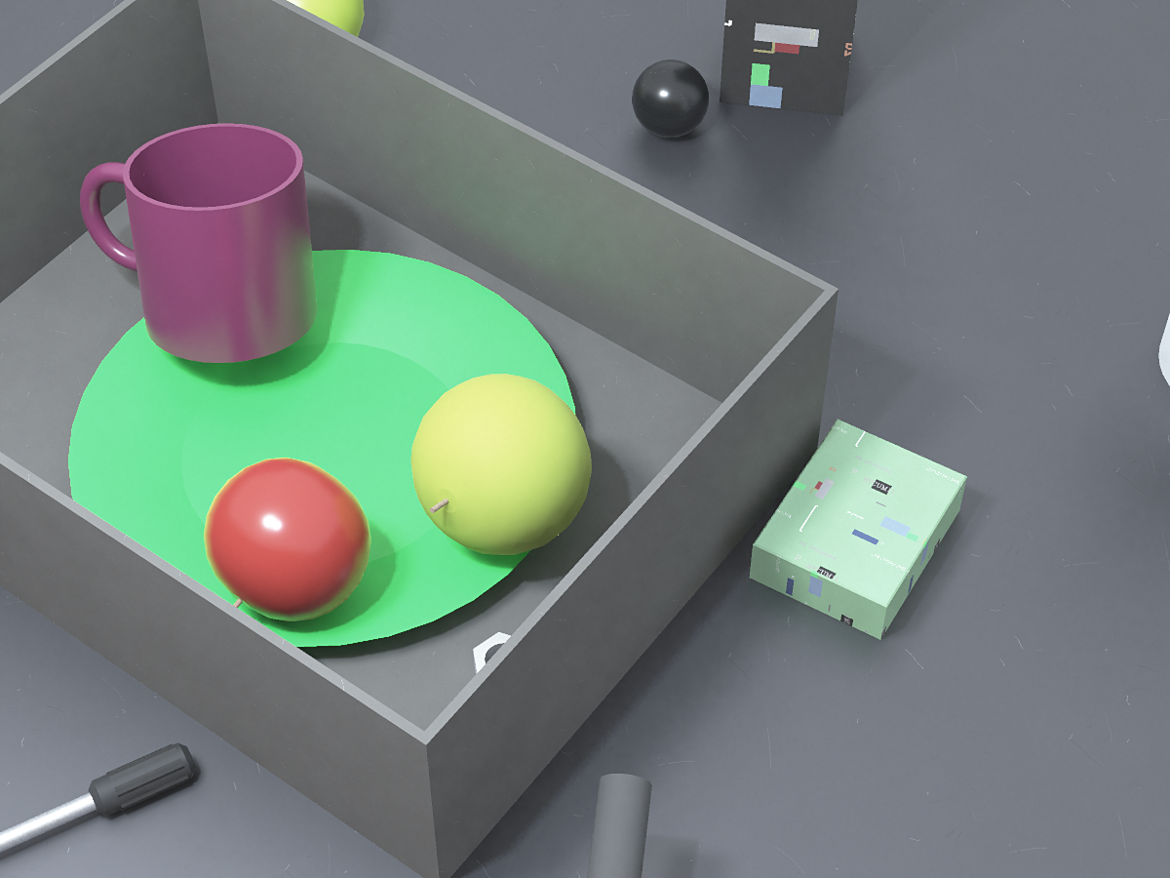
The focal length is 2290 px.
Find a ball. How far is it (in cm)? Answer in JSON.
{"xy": [670, 99], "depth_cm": 124.6}
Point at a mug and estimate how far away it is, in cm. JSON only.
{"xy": [219, 254], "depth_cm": 108.1}
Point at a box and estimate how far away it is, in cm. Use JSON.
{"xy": [857, 528], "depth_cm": 107.5}
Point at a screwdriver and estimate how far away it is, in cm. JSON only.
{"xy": [112, 792], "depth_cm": 100.0}
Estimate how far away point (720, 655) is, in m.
1.06
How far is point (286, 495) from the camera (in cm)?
101.1
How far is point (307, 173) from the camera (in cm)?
125.6
